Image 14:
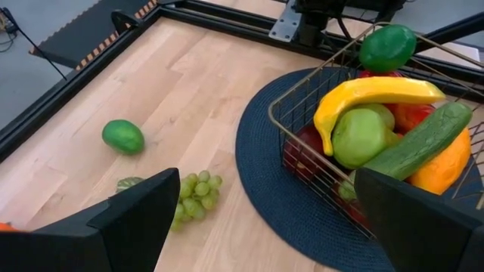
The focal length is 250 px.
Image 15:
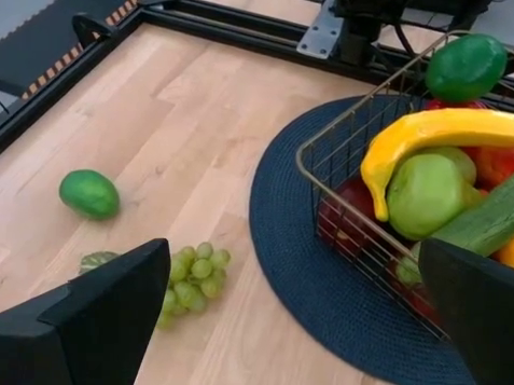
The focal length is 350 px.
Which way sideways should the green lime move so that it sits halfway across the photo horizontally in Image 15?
Right

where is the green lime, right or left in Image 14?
Left

